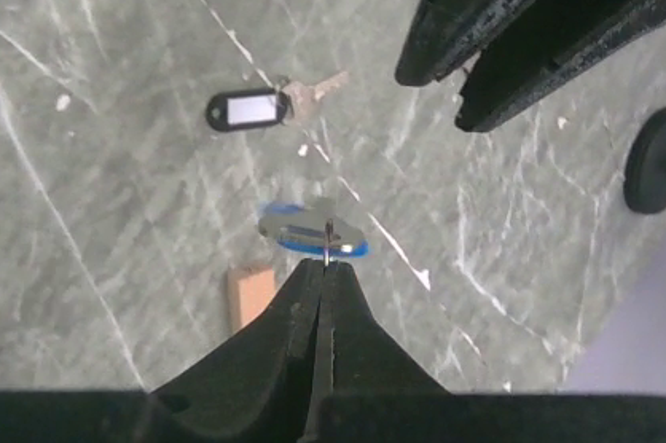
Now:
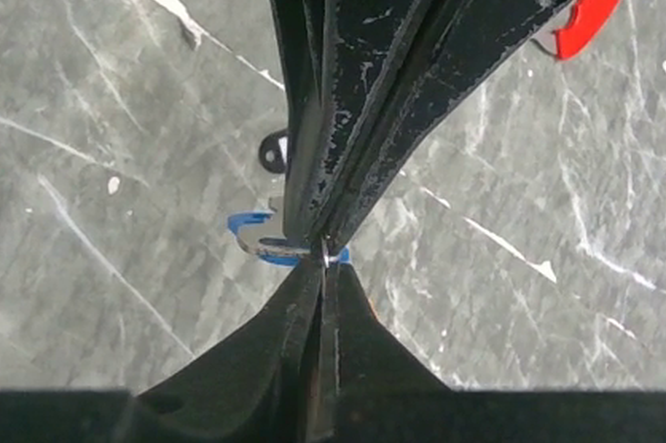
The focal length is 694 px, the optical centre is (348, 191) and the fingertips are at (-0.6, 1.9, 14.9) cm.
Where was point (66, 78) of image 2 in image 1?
out of view
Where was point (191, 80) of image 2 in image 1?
[163, 21]
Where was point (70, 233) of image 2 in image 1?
[7, 140]
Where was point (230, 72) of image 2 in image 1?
[200, 23]
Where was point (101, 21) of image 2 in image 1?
out of view
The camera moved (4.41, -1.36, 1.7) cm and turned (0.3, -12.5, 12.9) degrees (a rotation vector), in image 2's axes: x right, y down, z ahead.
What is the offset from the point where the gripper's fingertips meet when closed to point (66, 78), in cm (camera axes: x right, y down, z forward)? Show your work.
Match in image 1: out of view, so can't triangulate
Estimated depth ≈ 30.6 cm
Right of the camera = (x - centre x) · depth / focal length = (66 - 348) · 30.6 / 694 = -12.4 cm
Down from the camera = (y - centre y) · depth / focal length = (78 - 191) · 30.6 / 694 = -5.0 cm
Offset = (right, down, depth) - fingertips = (-12.4, -5.0, 30.6) - (-0.6, 1.9, 14.9) = (-11.8, -6.9, 15.7) cm
Between the fingers? no
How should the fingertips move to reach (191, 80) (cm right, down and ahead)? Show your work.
Match in image 1: (163, 21)
Lens distortion: small
Corrected for the turn = (163, 21) rotated by (-0.3, 12.5, -12.9) degrees = (286, 58)
Disparity in x = 286 - 191 = 95 px
Pixels from centre = 286 - 348 = -62 px
Depth = (focal length · move right - pixels from centre · move ahead) / disparity = (694 · 4.41 - (-62) · 1.7) / 95 = (3060.54 - (-105.4)) / 95 = 3165.94 / 95 = 33.3 cm
Right of the camera = (x - centre x) · depth / focal length = (191 - 348) · 33.3 / 694 = -7.5 cm
Down from the camera = (y - centre y) · depth / focal length = (80 - 191) · 33.3 / 694 = -5.3 cm
Offset = (right, down, depth) - fingertips = (-7.5, -5.3, 33.3) - (-0.6, 1.9, 14.9) = (-6.9, -7.2, 18.4) cm
Between the fingers? no
